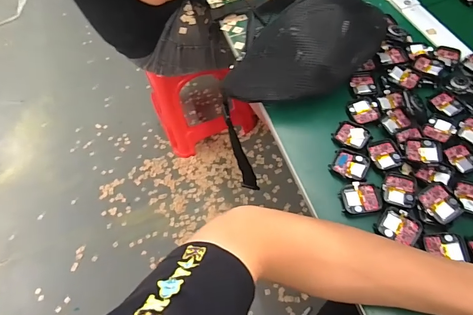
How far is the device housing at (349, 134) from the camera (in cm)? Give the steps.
Endpoints: (335, 131), (368, 142)
True size ~ 4.6 cm
Apparent size = sqrt((368 - 335)**2 + (142 - 131)**2) = 35 px
Focal length ~ 340 px
Depth = focal length * true size / apparent size = 340 * 4.6 / 35 = 44.7 cm
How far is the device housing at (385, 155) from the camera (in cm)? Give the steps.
Endpoints: (378, 140), (392, 170)
True size ~ 4.1 cm
Apparent size = sqrt((392 - 378)**2 + (170 - 140)**2) = 33 px
Depth = focal length * true size / apparent size = 340 * 4.1 / 33 = 42.2 cm
